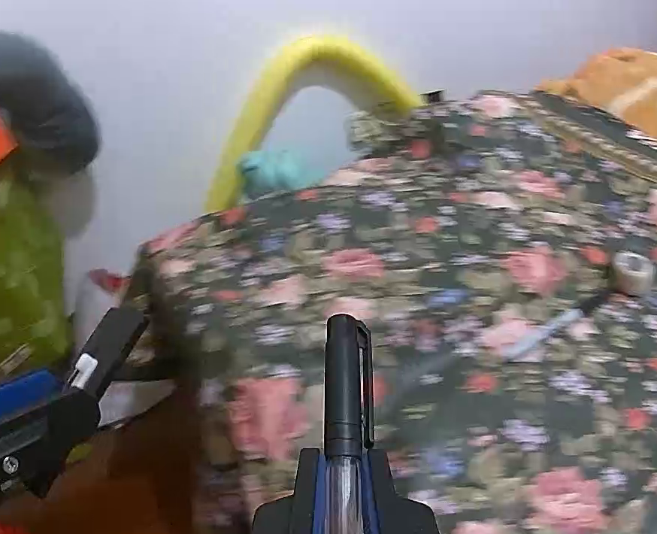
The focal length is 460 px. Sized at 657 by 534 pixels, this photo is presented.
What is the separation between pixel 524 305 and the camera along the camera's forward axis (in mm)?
366

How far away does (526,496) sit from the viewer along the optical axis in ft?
0.811

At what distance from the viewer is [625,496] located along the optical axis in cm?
22.9

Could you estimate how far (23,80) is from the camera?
0.572 metres

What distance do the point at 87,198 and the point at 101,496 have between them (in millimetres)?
654

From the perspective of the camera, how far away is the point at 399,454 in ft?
0.938

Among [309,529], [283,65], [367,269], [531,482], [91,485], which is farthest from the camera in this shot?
[283,65]

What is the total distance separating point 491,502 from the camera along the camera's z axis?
0.248 m

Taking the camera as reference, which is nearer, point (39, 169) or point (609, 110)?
point (609, 110)

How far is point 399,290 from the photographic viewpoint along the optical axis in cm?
36.7

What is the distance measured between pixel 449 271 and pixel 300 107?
0.838 m

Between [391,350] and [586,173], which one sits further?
[586,173]

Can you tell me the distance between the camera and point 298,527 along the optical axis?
7.8 centimetres

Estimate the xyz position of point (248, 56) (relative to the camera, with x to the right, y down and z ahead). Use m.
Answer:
(-0.180, -0.489, 0.983)

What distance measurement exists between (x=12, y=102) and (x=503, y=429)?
2.557ft

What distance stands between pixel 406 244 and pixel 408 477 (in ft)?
0.721

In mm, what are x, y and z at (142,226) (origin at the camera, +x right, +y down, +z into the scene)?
(-451, -110, 1071)

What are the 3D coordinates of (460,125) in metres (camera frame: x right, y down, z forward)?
(0.165, -0.185, 0.559)

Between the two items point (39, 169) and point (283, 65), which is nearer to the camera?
point (39, 169)

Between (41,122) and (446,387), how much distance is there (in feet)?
2.540

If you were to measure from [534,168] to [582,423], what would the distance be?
1.110ft

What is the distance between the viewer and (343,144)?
1226 mm

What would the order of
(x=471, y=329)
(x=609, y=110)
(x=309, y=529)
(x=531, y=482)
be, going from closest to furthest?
(x=309, y=529)
(x=531, y=482)
(x=471, y=329)
(x=609, y=110)
